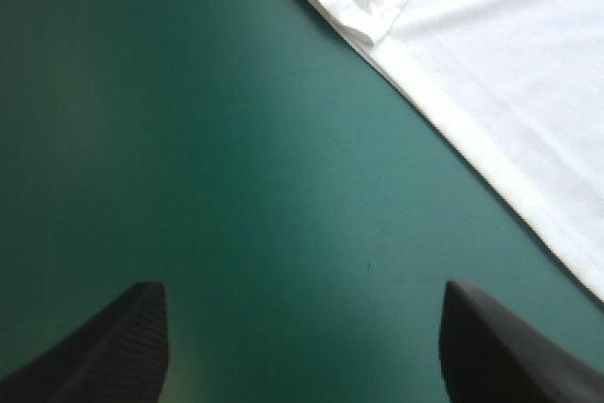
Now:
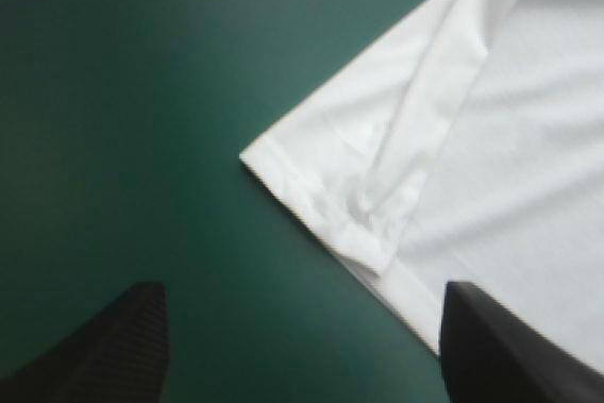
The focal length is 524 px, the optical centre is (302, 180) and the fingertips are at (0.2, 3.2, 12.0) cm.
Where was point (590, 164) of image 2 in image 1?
out of view
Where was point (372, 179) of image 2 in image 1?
out of view
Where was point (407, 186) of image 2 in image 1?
out of view
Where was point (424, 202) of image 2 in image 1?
out of view
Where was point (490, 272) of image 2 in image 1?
[463, 50]
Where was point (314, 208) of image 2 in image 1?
out of view
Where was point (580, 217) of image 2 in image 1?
[539, 12]
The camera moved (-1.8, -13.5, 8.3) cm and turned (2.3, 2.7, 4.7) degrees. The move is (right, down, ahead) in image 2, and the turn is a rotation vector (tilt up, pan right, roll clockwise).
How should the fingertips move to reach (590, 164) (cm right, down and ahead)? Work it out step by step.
In image 1: out of view, so can't triangulate
Depth by eye ≈ 30.6 cm
Right of the camera ≈ 16.6 cm
Down from the camera ≈ -0.9 cm
Offset = (right, down, depth) - fingertips = (16.6, -0.9, 30.6) - (0.2, 3.2, 12.0) = (16.4, -4.1, 18.6) cm
If I closed now, would that point be between the fingertips? no
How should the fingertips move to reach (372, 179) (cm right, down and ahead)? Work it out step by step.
In image 1: out of view, so can't triangulate
Depth by eye ≈ 30.7 cm
Right of the camera = (x - centre x) × depth / focal length = (372 - 302) × 30.7 / 524 = 4.1 cm
Down from the camera = (y - centre y) × depth / focal length = (179 - 180) × 30.7 / 524 = -0.1 cm
Offset = (right, down, depth) - fingertips = (4.1, -0.1, 30.7) - (0.2, 3.2, 12.0) = (3.9, -3.3, 18.7) cm
If I closed now, would that point be between the fingertips? no
